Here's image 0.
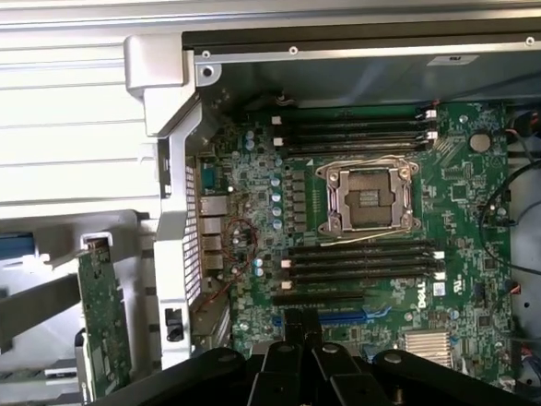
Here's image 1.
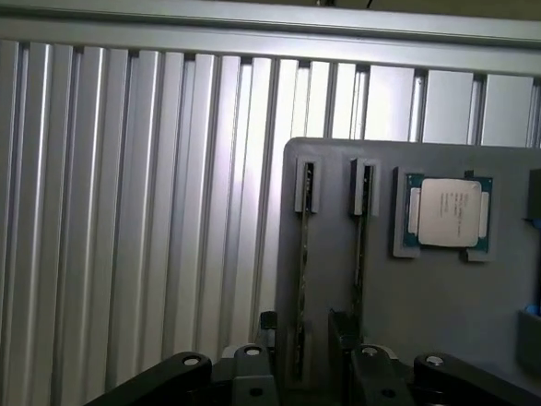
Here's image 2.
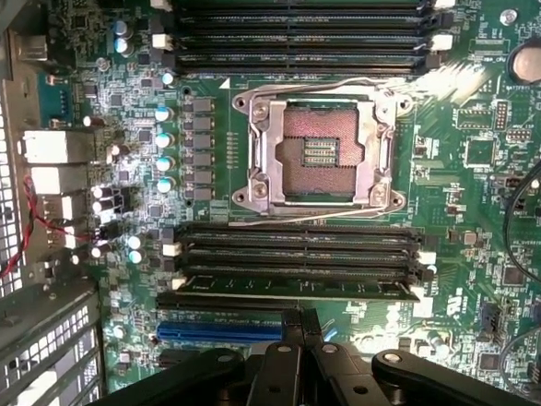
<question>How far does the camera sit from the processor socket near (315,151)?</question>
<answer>212 millimetres</answer>
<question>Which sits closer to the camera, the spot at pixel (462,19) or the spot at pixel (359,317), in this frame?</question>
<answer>the spot at pixel (462,19)</answer>
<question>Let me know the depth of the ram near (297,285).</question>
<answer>214 millimetres</answer>
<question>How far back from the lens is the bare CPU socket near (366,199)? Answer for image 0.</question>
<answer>357 millimetres</answer>
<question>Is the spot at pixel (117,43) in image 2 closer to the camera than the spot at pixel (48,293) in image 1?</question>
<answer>yes</answer>
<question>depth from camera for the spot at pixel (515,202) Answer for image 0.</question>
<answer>358 millimetres</answer>
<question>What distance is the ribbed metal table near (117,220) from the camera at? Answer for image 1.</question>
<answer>257 millimetres</answer>
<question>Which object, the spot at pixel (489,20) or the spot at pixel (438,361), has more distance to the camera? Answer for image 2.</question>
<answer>the spot at pixel (438,361)</answer>
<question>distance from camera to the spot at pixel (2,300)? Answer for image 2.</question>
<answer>185 millimetres</answer>
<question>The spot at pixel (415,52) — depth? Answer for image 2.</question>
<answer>198 millimetres</answer>
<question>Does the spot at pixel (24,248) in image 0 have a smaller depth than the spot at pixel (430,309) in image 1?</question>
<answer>no</answer>
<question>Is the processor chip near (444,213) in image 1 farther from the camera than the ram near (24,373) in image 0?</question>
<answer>no</answer>
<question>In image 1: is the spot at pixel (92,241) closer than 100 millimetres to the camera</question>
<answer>no</answer>
